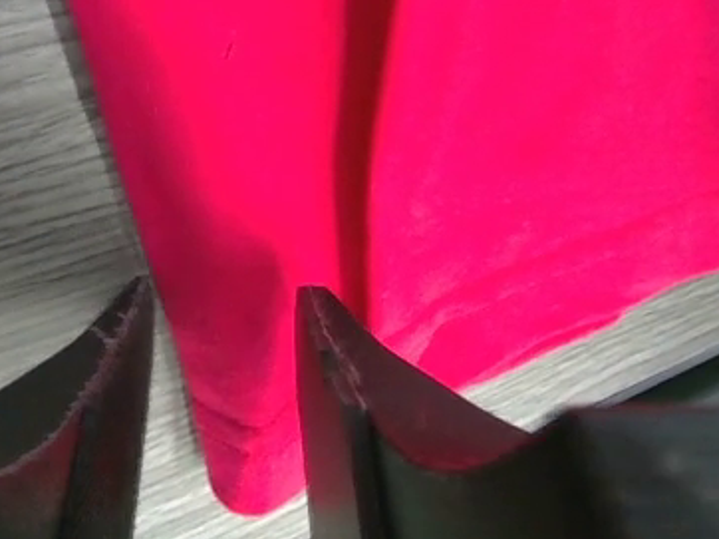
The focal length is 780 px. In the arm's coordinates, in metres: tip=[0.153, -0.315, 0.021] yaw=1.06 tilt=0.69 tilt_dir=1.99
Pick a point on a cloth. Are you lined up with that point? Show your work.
Cloth: pixel (435, 2)
Going straight down, the gripper lands at: (223, 297)
Offset right in the image: about 0.044 m
Offset up in the image: about 0.054 m
Image right, in the arm's axes = (cos(yaw), sin(yaw)) = (cos(1.06), sin(1.06)) = (0.489, 0.872)
Image up, in the arm's axes = (-sin(yaw), cos(yaw)) = (-0.872, 0.489)
Move = offset right * image right + offset up * image up = 0.044 * (0.489, 0.872) + 0.054 * (-0.872, 0.489) = (-0.026, 0.065) m
New position = tip + move = (0.153, -0.315) + (-0.026, 0.065) = (0.127, -0.250) m
Length of the move = sqrt((-0.026)^2 + 0.065^2) = 0.070 m
Lined up (within 0.02 m)? 0.070 >= 0.02, so no
